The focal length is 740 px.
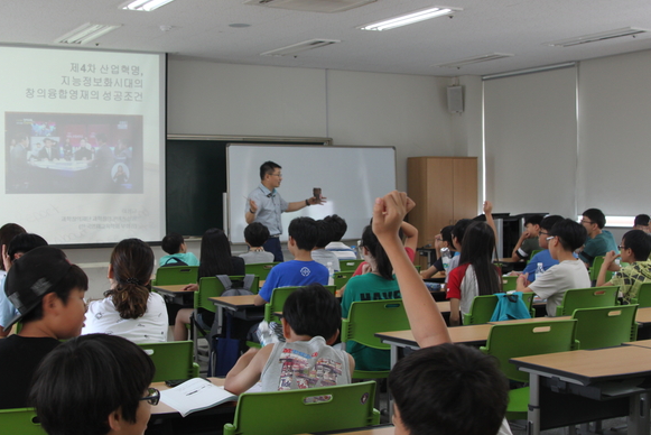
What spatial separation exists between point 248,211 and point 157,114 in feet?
5.37

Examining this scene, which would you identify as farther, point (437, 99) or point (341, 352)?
point (437, 99)

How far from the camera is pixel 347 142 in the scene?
35.2ft

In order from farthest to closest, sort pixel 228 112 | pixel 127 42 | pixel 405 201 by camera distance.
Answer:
1. pixel 228 112
2. pixel 127 42
3. pixel 405 201

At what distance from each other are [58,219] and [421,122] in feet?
18.4

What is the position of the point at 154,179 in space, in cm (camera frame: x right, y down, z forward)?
(-205, -45, 883)

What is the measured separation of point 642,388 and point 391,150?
807 centimetres

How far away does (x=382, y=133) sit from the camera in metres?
11.1

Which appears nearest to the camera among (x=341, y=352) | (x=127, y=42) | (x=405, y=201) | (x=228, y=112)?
(x=405, y=201)

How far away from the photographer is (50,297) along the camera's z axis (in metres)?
2.02

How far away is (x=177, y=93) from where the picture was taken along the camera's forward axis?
30.8 feet

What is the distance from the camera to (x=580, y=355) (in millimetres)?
3104

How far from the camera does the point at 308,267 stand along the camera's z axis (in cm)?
489

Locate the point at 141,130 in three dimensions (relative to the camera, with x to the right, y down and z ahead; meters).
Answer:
(-2.18, -1.03, 8.73)

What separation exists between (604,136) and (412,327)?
8.87 m

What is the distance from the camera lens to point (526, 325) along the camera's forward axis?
339 centimetres

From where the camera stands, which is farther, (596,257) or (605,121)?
(605,121)

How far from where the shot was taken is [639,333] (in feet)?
14.9

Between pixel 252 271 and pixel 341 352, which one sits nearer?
pixel 341 352

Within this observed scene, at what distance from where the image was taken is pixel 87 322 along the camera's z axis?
10.9 feet

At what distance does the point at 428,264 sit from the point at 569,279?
18.8 feet

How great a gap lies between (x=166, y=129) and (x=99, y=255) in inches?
67.9

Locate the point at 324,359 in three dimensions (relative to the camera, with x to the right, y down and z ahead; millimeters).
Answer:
(-4, 477, 2500)
